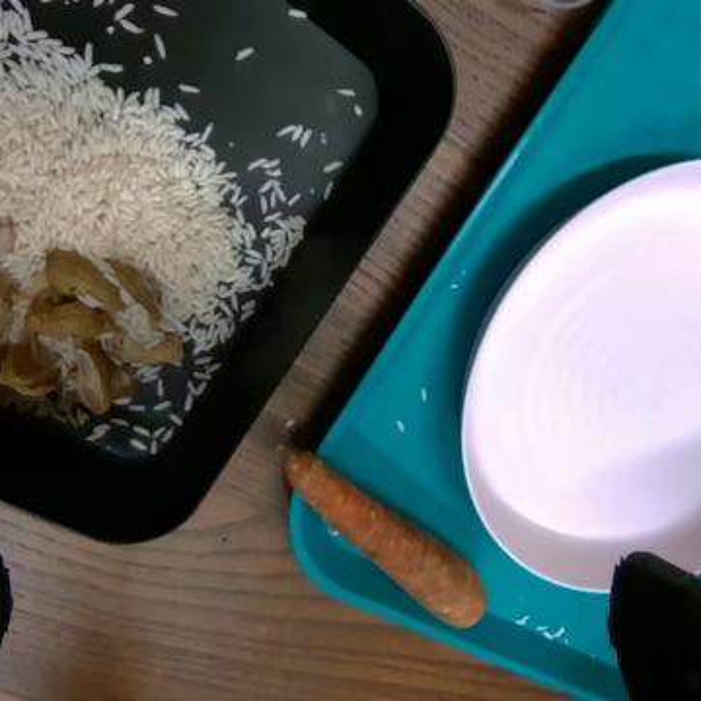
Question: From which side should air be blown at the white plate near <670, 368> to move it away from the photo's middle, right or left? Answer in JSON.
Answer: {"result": "left"}

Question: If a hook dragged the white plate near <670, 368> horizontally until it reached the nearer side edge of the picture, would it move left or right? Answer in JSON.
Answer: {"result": "right"}

